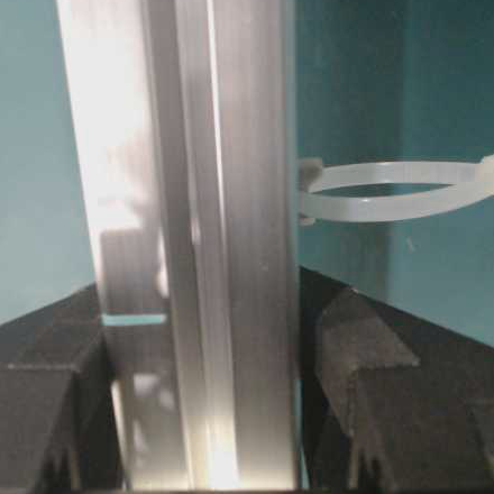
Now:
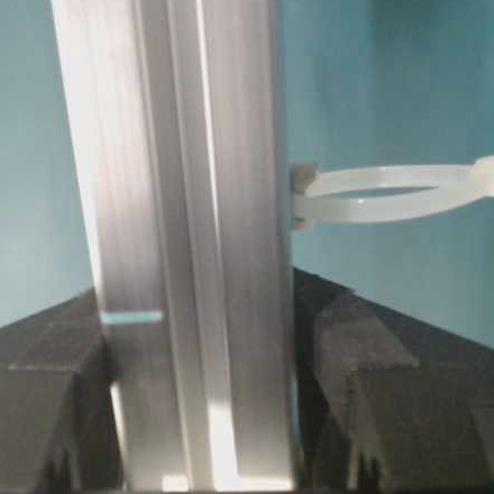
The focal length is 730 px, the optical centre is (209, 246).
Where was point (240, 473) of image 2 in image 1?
moved
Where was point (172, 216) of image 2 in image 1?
moved
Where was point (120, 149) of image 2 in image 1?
moved
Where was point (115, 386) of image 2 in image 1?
moved
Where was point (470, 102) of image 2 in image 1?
out of view
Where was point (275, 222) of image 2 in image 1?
moved
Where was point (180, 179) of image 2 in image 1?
moved
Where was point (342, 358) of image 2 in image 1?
on the gripper
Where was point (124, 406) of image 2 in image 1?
moved
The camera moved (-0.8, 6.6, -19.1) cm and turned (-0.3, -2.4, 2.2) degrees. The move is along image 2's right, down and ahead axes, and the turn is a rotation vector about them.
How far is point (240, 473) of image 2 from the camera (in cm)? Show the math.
Same point in image 1: it moved, so can't triangulate
Estimated depth ≈ 12.6 cm
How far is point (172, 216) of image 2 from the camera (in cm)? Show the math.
Same point in image 1: it moved, so can't triangulate
Estimated depth ≈ 11.1 cm
